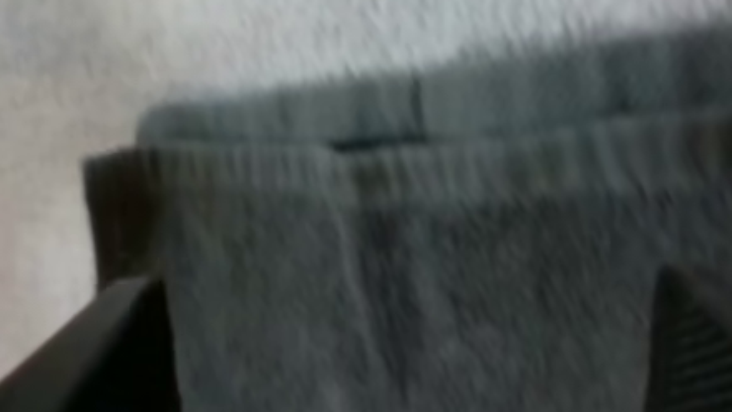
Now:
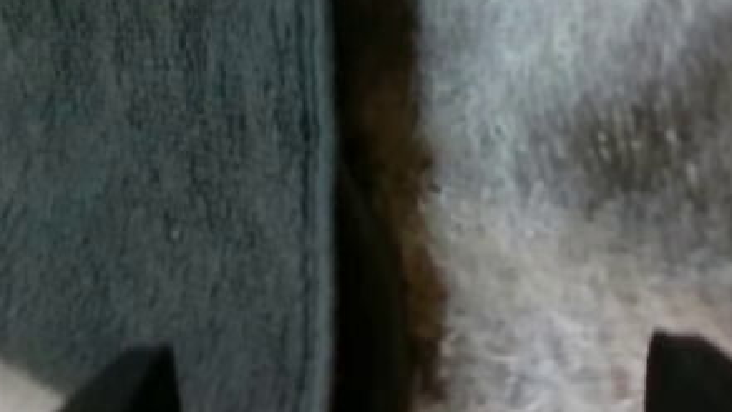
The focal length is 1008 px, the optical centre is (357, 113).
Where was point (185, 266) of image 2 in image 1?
out of view
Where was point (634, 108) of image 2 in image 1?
out of view
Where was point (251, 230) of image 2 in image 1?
out of view
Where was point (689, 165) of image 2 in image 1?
out of view
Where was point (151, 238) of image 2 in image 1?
out of view
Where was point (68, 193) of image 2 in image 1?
out of view
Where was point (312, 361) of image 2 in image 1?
out of view
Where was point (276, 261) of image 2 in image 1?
out of view
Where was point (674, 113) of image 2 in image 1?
out of view
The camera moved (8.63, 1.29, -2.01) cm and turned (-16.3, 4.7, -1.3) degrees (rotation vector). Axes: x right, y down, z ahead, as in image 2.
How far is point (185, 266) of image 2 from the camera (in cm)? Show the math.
Match in image 1: out of view, so can't triangulate
Estimated depth: about 17.1 cm
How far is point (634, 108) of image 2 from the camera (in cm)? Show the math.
Match in image 1: out of view, so can't triangulate
Estimated depth: about 13.7 cm
